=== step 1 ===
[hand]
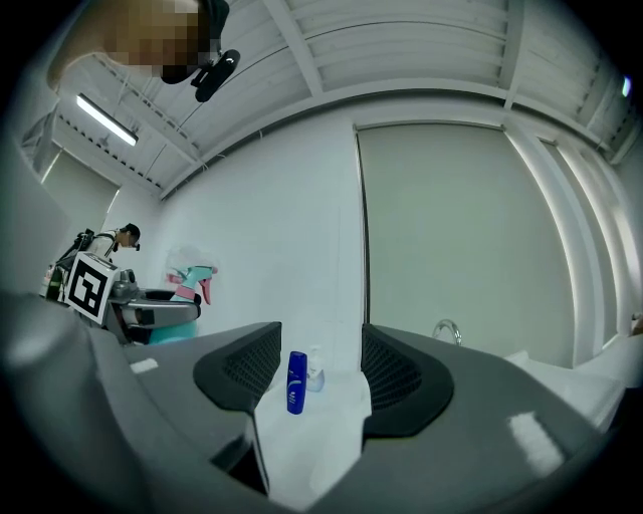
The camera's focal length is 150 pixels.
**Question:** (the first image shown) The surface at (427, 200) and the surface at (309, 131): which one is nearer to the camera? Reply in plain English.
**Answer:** Comparing the surface at (427, 200) with the surface at (309, 131), the nearer to the camera is the surface at (427, 200).

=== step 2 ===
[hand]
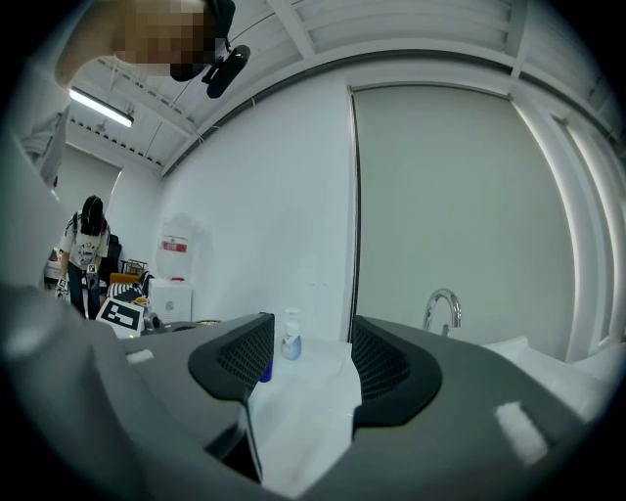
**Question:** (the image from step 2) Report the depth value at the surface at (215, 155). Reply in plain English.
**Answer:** Looking through the camera, the surface at (215, 155) is about 121.0cm away.

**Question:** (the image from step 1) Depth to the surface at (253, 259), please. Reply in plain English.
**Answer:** From the lens, the surface at (253, 259) is about 82.1cm away.

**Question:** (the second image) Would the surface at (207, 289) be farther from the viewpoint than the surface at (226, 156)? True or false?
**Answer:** false

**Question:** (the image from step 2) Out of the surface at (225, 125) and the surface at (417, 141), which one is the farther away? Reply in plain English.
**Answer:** Checking the surface at (225, 125) against the surface at (417, 141), the farther from the camera turns out to be the surface at (225, 125).

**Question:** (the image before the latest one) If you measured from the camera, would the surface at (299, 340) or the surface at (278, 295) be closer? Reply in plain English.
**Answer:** Between the surface at (299, 340) and the surface at (278, 295), the one more in the foreground is the surface at (299, 340).

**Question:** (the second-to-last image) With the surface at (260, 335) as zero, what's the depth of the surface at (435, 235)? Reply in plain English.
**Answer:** Measured from the camera, the surface at (435, 235) sits behind the surface at (260, 335) by 59.2cm.

